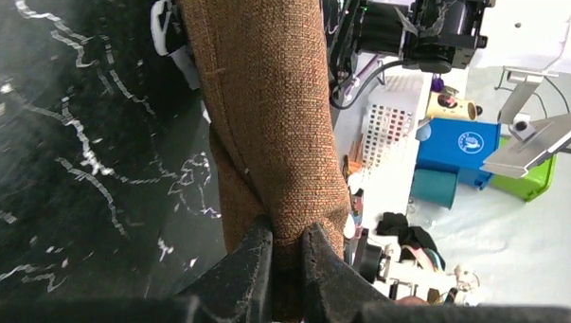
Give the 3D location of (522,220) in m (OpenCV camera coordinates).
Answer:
(1.600, 0.396, 2.702)

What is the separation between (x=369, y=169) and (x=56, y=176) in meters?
0.759

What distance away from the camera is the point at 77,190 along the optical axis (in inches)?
5.22

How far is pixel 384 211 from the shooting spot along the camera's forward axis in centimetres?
250.6

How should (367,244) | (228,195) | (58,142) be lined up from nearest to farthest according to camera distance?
(58,142) → (228,195) → (367,244)

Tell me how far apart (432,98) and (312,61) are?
308.6 cm

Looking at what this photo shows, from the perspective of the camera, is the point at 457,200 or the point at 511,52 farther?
the point at 457,200

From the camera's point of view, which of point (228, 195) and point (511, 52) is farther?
point (511, 52)

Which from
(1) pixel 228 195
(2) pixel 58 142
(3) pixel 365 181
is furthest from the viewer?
(3) pixel 365 181

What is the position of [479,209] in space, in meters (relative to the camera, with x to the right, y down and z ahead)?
(1.329, 0.330, 2.752)

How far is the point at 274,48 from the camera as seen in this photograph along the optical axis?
0.418 feet

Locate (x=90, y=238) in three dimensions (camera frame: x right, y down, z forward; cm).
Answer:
(-6.8, 2.7, 14.2)

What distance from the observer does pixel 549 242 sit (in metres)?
2.628

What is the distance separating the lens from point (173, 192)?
189 mm

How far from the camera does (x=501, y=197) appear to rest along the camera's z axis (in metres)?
2.768

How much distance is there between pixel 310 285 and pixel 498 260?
2.955 m

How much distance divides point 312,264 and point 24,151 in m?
0.083

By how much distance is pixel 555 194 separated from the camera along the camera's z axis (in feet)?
8.970

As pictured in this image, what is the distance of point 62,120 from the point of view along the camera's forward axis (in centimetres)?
12.2

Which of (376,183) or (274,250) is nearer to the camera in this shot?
(274,250)

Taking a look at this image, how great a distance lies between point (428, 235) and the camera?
245.2 cm

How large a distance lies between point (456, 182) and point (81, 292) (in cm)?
280.3

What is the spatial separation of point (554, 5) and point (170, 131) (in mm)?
452
